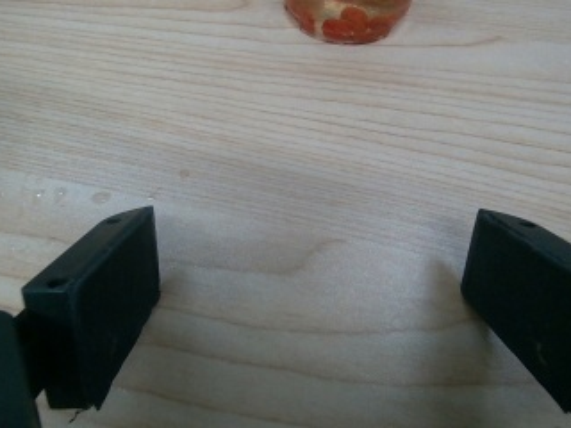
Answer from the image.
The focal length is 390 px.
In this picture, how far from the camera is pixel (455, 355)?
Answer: Approx. 0.096 metres
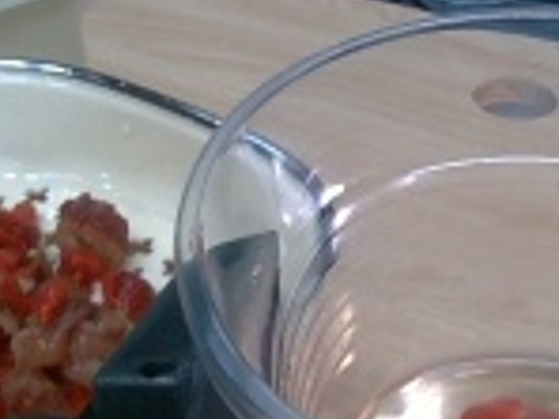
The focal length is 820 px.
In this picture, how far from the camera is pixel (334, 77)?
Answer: Approx. 0.106 metres
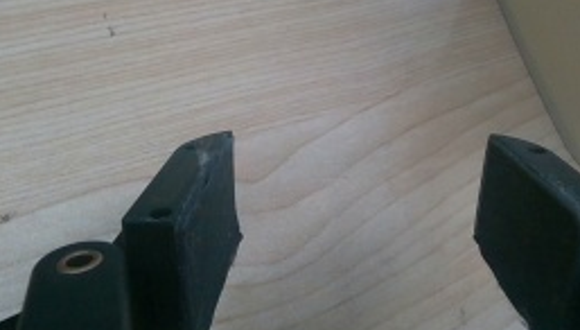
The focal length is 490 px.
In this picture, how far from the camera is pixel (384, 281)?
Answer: Approx. 0.131 metres
